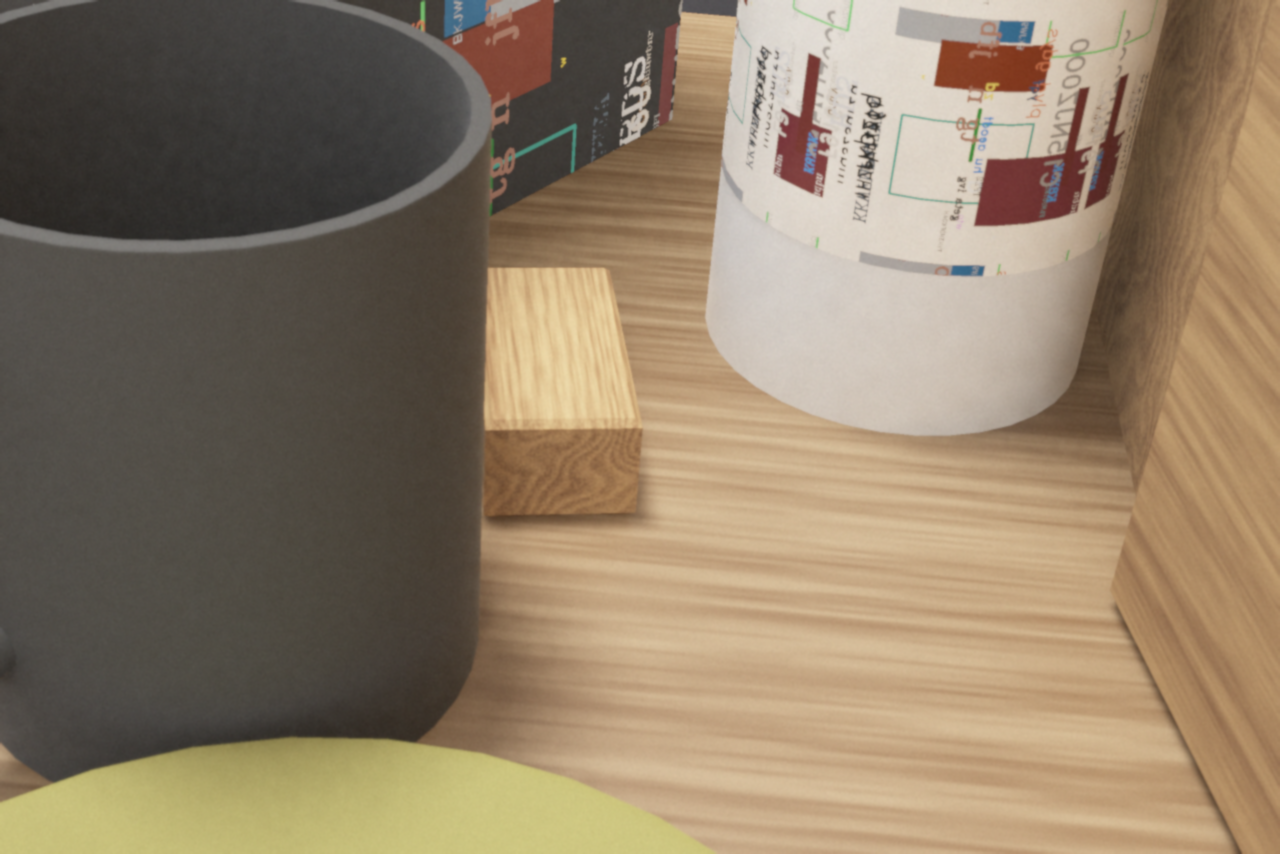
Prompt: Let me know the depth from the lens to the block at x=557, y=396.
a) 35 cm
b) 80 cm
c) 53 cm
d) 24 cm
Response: a

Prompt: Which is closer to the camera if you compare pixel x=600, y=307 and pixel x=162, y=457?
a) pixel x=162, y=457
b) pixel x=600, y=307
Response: a

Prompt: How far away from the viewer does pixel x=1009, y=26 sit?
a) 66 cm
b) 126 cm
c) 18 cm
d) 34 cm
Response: d

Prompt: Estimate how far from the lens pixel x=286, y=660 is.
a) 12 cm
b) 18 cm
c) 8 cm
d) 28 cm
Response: d

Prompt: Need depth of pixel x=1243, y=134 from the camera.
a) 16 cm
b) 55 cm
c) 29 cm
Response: c

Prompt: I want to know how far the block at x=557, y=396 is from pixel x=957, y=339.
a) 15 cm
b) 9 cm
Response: b

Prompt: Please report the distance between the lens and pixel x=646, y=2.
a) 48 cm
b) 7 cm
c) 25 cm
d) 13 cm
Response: a

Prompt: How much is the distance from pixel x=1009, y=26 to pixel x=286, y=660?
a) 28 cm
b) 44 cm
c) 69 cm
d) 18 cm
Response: d

